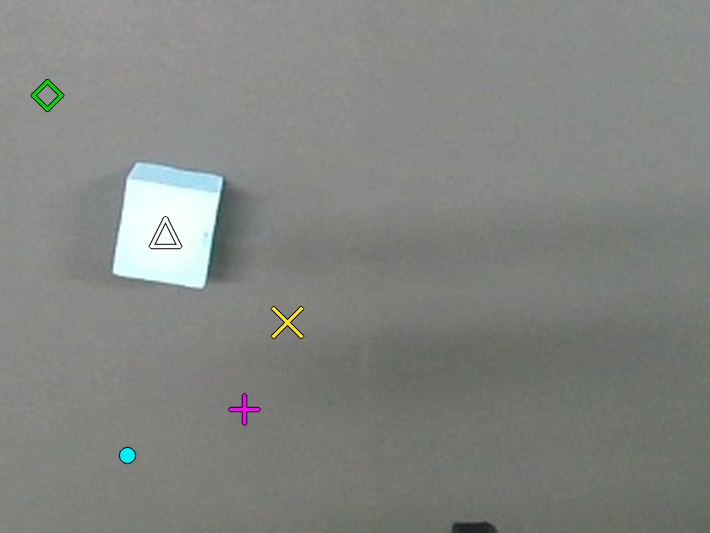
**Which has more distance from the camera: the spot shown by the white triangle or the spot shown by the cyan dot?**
The spot shown by the cyan dot.

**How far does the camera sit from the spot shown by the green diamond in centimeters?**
52.6 cm.

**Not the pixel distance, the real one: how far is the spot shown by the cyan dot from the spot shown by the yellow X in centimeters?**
15.7 cm.

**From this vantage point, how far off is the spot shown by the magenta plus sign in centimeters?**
60.1 cm.

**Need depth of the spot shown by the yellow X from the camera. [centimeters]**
58.7 cm.

